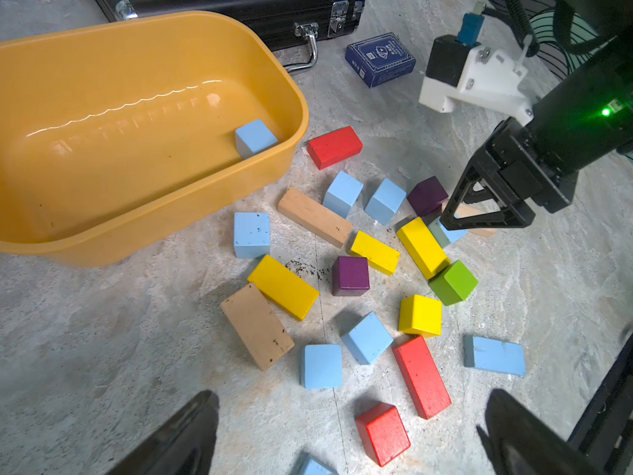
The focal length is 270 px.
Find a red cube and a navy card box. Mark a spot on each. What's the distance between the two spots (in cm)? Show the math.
Red cube: at (382, 433), depth ≈ 20.6 cm
Navy card box: at (380, 57), depth ≈ 38.0 cm
Offset in the image plane ≈ 38.1 cm
Depth offset = 38.0 - 20.6 = 17.4 cm
Straight-line distance = √(offset in the image plane² + depth offset²) = √(38.1² + 17.4²) = 41.9 cm
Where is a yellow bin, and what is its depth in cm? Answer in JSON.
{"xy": [300, 108], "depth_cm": 25.4}
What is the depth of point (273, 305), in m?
0.245
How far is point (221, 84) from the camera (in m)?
0.306
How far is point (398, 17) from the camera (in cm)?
46.7
